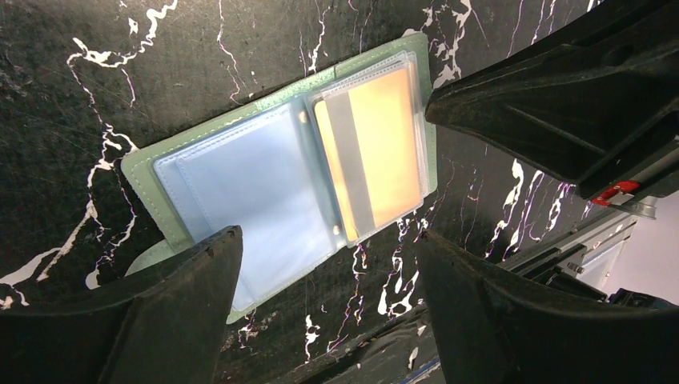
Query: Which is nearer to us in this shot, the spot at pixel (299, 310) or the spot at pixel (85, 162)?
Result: spot at pixel (85, 162)
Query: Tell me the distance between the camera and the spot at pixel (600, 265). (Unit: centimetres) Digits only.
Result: 58.8
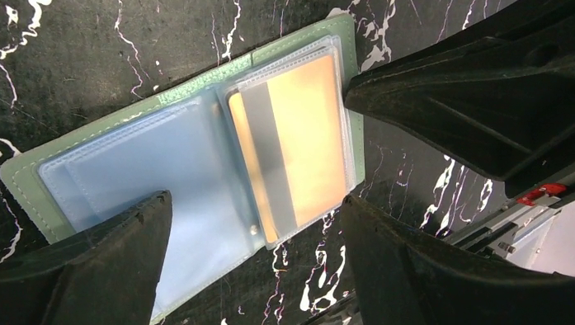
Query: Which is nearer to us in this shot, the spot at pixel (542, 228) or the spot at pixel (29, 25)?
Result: spot at pixel (29, 25)
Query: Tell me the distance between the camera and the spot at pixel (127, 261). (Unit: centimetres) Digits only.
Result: 9.9
